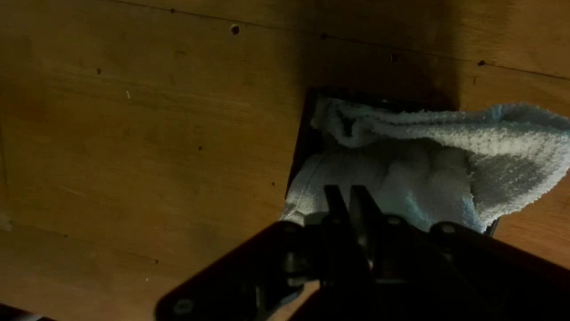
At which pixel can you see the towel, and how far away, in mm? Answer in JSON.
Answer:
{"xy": [516, 142], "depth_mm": 165}

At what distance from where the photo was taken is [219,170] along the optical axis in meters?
0.378

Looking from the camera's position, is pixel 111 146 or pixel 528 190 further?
pixel 111 146

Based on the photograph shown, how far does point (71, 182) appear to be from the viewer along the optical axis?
1.380 ft

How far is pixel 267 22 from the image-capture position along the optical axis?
326 mm

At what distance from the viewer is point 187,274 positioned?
42.5cm

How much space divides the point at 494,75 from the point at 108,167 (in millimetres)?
433

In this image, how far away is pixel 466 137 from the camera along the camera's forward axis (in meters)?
0.175

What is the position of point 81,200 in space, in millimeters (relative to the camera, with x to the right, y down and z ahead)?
(-267, 50, 426)

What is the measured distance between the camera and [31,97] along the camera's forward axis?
39.9 centimetres

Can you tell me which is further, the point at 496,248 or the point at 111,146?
the point at 111,146

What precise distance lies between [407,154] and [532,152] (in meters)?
0.075

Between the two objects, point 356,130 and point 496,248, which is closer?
point 496,248

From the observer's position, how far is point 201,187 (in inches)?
15.30

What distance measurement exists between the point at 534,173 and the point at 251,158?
258 mm

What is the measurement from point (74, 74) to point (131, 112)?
0.080m

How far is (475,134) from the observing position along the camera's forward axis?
0.172 meters

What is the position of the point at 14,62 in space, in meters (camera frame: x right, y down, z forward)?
(-0.324, -0.119, 0.390)
